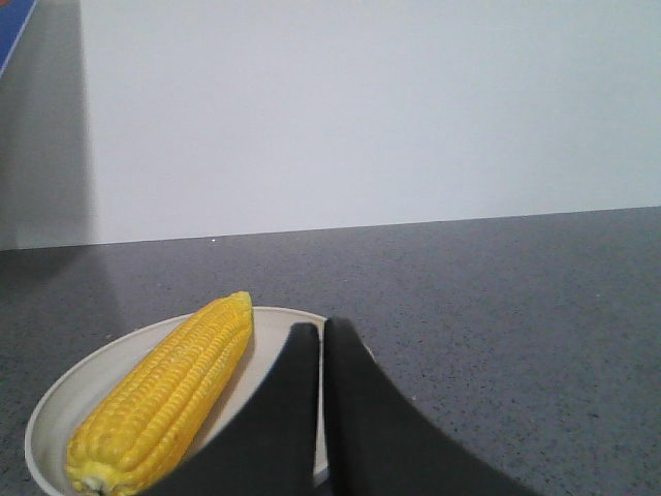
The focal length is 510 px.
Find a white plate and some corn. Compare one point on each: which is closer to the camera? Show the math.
White plate: pixel (69, 400), depth ~ 31.0 cm
Corn: pixel (136, 436), depth ~ 23.8 cm
Depths: 23.8 < 31.0
Closer to the camera: corn
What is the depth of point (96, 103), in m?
0.62
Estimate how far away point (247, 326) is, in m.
0.35
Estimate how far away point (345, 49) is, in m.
0.62
